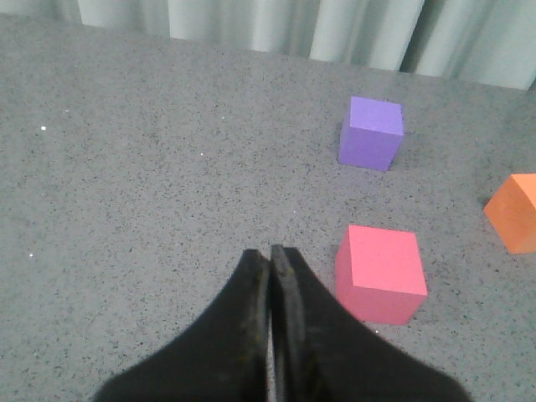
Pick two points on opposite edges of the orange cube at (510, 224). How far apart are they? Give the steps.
Physical size ≈ 8.0 cm
Endpoints: (510, 176), (510, 251)
Apparent size = 251 − 176 = 75 px
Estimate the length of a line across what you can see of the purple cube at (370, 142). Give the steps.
Physical size ≈ 8.1 cm
Endpoints: (366, 167), (378, 101)
Apparent size = √((378 − 366)² + (167 − 101)²) = 67 px
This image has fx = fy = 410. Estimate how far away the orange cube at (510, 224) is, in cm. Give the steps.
Depth = focal length × physical size / apparent size = 410 × 8.0 / 75 = 43.7 cm
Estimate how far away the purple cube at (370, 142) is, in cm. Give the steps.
Depth = focal length × physical size / apparent size = 410 × 8.1 / 67 = 49.6 cm
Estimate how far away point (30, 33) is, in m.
0.638
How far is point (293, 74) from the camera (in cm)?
63.3
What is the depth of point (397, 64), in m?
0.670
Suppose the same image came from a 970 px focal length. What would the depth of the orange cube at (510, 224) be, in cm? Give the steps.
Depth = focal length × physical size / apparent size = 970 × 8.0 / 75 = 103.5 cm
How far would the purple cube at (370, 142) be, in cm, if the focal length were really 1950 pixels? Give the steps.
Depth = focal length × physical size / apparent size = 1950 × 8.1 / 67 = 235.7 cm
